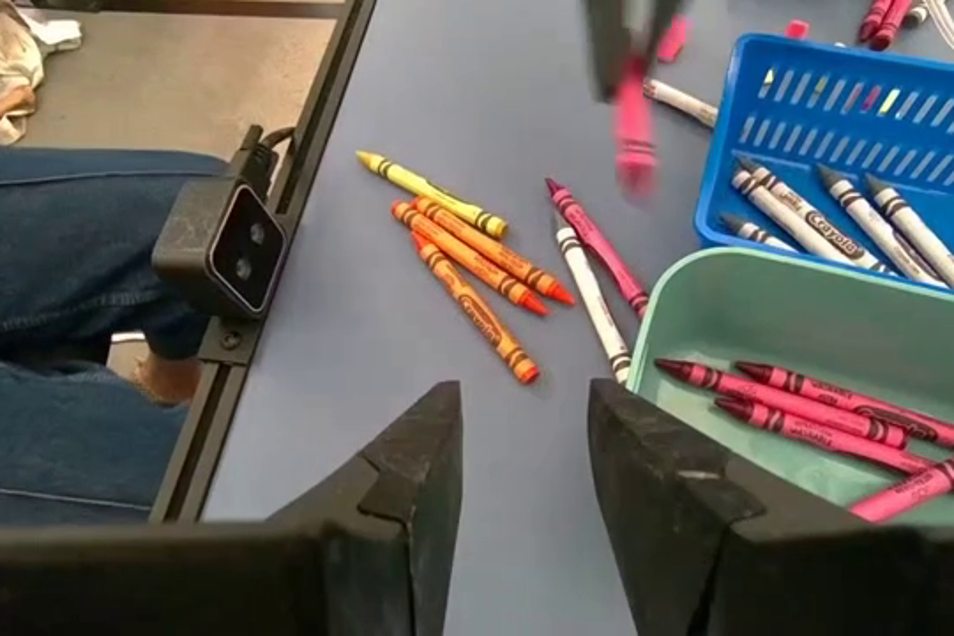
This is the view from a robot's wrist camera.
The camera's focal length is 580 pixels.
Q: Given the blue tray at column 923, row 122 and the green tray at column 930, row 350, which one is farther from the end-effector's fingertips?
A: The blue tray
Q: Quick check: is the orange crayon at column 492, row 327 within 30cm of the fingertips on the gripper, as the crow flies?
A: Yes
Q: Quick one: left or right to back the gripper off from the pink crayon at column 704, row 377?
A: Left
